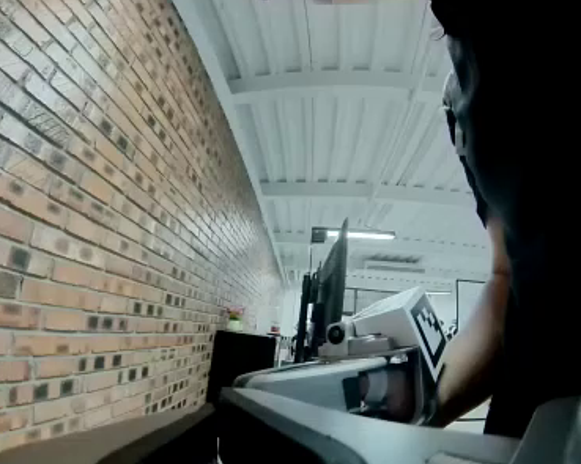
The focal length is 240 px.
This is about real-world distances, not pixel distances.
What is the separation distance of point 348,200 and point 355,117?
4.365 feet

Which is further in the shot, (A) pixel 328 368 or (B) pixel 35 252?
(B) pixel 35 252

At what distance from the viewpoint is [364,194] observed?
10.937 ft

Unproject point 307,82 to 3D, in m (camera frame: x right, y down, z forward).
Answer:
(0.184, -1.168, 1.820)

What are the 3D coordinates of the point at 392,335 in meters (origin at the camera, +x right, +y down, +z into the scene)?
(0.084, 0.078, 0.179)

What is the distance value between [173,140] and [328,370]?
1077mm

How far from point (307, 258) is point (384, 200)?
1.90 metres

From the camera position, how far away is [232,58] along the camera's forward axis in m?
1.70

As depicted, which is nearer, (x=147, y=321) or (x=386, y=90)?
(x=147, y=321)

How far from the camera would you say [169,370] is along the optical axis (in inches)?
33.85

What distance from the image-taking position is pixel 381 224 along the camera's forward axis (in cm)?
432.5

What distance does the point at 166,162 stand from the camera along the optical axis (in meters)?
0.88

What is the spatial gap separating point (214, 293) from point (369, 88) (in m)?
1.92

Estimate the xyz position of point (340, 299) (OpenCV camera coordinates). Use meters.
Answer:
(0.249, 0.314, 1.135)

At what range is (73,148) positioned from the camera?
0.43 metres

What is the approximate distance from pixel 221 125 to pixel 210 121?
0.21 metres

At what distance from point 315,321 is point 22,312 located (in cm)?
150.1

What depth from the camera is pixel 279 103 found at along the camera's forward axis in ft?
7.00

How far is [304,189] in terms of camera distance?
3.30 m

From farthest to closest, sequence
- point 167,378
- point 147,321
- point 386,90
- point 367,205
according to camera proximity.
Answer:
point 367,205
point 386,90
point 167,378
point 147,321

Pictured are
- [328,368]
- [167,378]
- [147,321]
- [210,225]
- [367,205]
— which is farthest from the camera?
[367,205]

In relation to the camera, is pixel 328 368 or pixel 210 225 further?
pixel 210 225

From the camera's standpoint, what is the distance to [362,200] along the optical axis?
3440 mm
